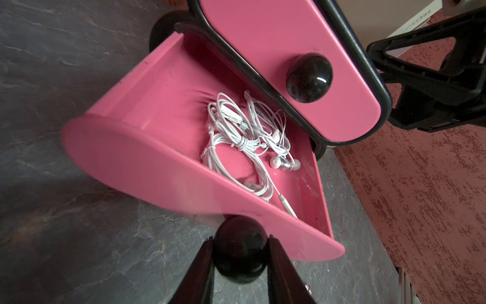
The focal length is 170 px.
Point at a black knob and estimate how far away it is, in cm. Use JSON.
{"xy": [309, 75], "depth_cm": 11.3}
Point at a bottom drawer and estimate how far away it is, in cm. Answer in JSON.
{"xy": [137, 140], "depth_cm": 6.7}
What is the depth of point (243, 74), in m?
0.14
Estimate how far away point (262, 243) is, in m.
0.09
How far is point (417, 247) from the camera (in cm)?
53.5
